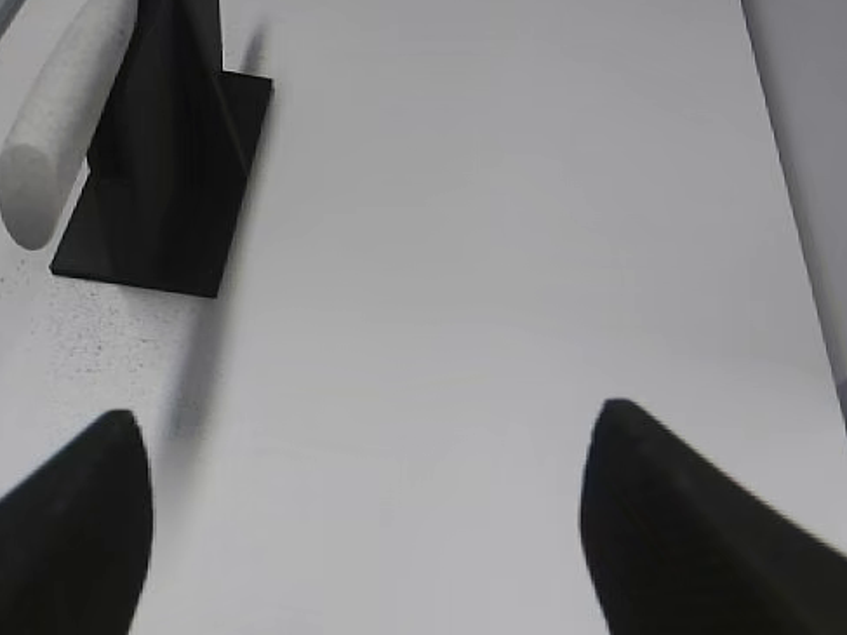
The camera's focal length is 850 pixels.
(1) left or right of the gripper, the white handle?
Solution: Left
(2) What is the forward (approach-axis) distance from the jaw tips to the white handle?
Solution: ~148 mm
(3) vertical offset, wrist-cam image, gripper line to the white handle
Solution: 6 mm up
